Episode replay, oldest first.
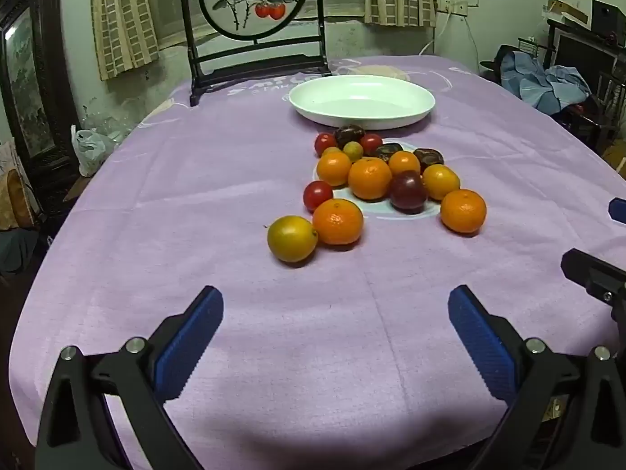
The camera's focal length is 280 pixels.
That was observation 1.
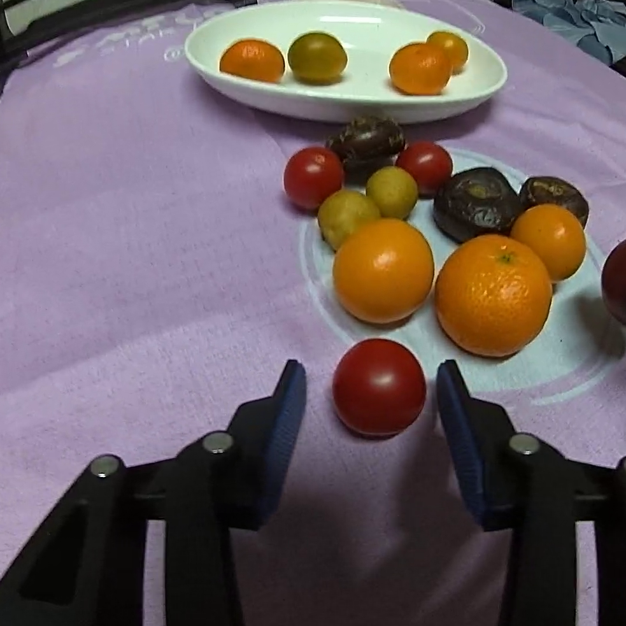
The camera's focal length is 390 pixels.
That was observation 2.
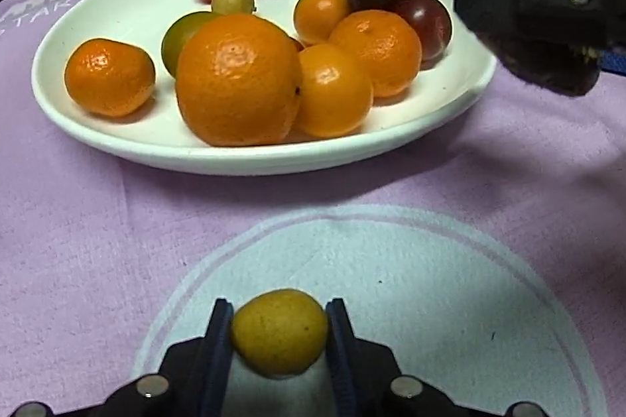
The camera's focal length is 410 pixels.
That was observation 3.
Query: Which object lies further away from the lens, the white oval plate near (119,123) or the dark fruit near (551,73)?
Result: the white oval plate
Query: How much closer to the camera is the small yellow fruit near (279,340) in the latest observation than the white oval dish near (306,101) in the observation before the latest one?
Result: 8.7 cm
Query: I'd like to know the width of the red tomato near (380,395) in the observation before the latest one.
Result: 2.8 cm
